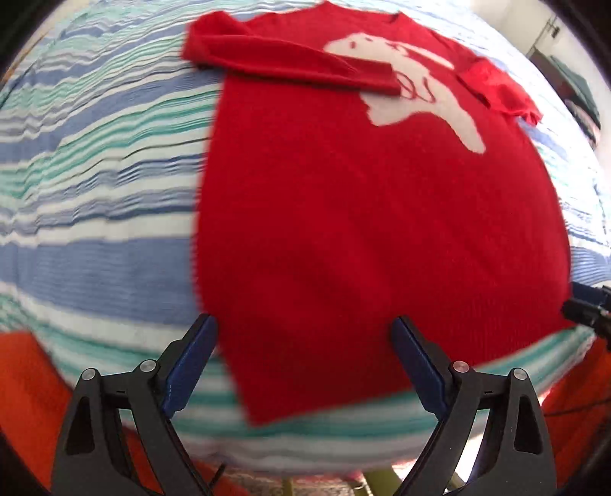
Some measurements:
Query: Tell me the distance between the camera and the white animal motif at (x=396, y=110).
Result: That's 18.0 cm.
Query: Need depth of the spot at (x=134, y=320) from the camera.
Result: Close to 12.9 cm.
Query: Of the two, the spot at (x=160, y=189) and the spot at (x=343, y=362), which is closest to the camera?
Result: It's the spot at (x=343, y=362).
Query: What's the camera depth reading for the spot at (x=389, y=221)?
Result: Depth: 14.5 cm.
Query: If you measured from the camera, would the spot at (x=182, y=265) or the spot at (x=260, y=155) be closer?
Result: Should be the spot at (x=182, y=265).
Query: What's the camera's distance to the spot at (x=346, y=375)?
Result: The camera is 12.3 cm from the spot at (x=346, y=375).
